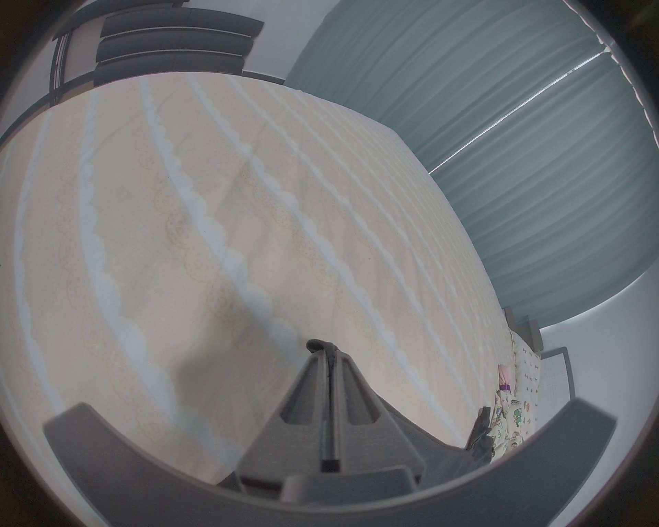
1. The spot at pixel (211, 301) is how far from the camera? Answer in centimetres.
10 centimetres.
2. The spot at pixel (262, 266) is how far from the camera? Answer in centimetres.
12 centimetres.
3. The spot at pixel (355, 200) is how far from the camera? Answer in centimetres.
23 centimetres.
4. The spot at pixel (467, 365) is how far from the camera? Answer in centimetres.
26 centimetres.
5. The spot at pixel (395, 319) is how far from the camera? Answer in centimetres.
19 centimetres.
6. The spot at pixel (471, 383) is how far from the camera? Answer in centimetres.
25 centimetres.
